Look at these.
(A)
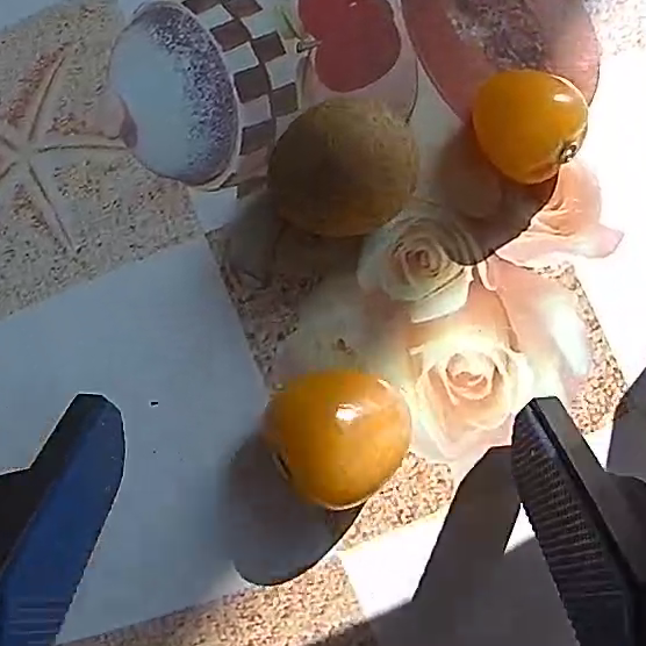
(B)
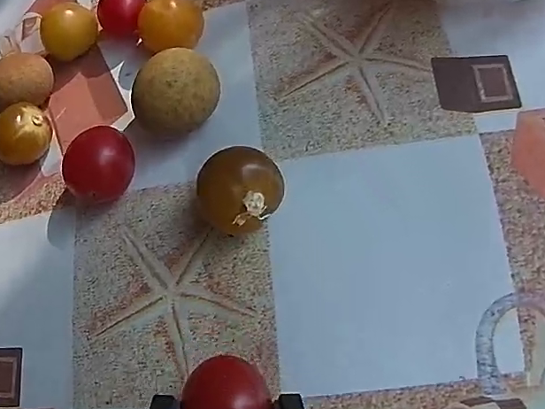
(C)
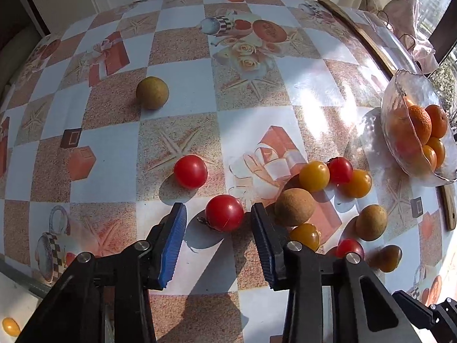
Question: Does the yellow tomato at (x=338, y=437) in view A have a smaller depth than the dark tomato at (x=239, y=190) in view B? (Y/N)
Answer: Y

